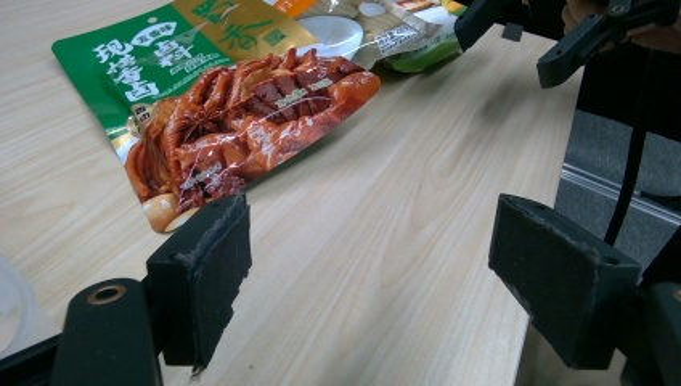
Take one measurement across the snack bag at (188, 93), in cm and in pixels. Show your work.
Actual size ≈ 15.6 cm
Opposite edges: (110, 138), (304, 29)
Size in pixels = √((304 - 110)² + (138 - 29)²) = 223 px
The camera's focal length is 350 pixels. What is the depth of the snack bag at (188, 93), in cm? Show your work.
Distance = focal length · actual size / size in pixels = 350 · 15.6 / 223 = 24.5 cm
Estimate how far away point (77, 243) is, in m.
0.18
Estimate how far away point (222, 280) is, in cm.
7.6
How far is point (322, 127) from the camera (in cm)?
21.6
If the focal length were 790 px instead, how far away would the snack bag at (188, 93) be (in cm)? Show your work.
Distance = focal length · actual size / size in pixels = 790 · 15.6 / 223 = 55.3 cm
